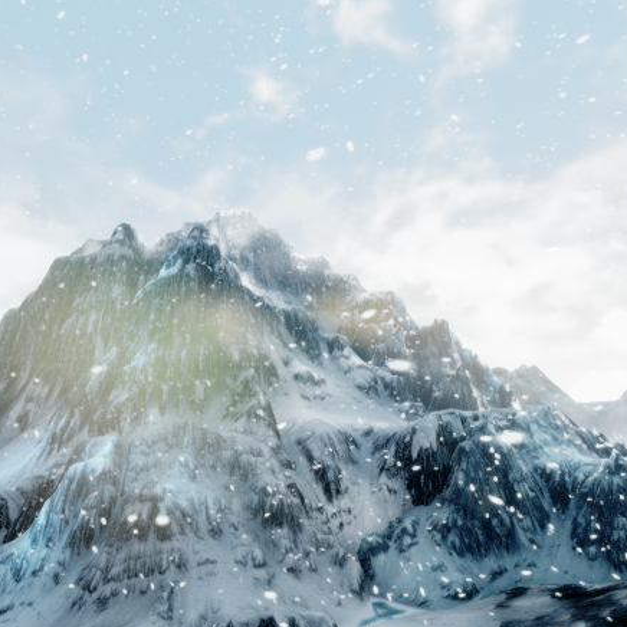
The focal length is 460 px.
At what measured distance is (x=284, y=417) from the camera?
2138cm

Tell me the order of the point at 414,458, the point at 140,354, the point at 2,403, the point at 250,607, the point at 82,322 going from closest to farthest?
the point at 250,607
the point at 414,458
the point at 140,354
the point at 2,403
the point at 82,322

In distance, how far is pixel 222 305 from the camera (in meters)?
26.7

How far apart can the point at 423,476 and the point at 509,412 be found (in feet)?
14.4

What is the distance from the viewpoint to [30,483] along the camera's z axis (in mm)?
16352

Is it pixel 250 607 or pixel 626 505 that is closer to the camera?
pixel 250 607

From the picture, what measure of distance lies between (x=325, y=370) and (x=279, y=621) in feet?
74.2

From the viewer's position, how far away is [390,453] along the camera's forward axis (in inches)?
620

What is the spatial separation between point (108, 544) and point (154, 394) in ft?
41.8

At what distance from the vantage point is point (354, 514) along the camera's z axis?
1420 centimetres

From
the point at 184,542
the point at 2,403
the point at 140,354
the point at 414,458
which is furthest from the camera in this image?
the point at 2,403

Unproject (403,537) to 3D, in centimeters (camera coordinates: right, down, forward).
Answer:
(256, 650, 1322)

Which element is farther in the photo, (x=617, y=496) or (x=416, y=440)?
(x=416, y=440)

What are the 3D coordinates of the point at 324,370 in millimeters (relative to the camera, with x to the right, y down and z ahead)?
(655, 3912, 30476)

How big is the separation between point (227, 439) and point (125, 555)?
5705mm

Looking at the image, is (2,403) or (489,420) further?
(2,403)

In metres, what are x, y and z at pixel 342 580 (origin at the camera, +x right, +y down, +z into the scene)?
(0.74, 6.90, 11.71)

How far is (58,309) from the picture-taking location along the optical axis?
113 feet

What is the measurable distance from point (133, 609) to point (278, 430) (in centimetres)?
923

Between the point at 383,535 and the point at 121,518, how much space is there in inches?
294

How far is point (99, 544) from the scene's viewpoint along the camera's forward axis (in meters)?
10.7

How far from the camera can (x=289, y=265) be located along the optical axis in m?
45.4

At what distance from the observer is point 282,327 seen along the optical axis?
33480 millimetres
